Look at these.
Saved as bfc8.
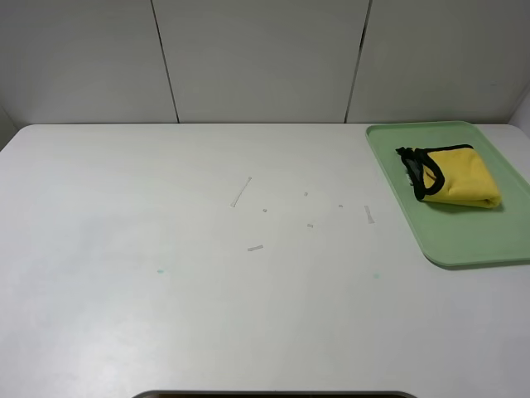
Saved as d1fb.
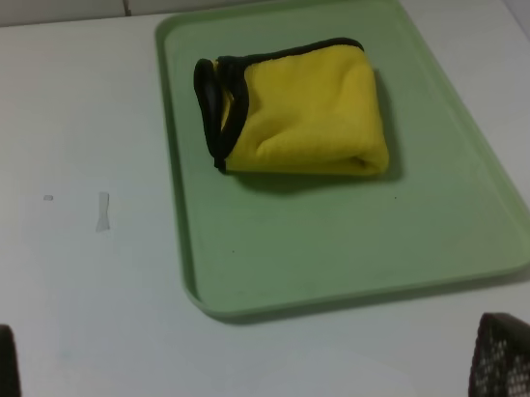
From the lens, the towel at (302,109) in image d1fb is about 0.492 metres away.
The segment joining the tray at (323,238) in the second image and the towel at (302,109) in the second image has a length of 0.112 metres.
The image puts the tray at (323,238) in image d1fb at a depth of 0.460 metres.
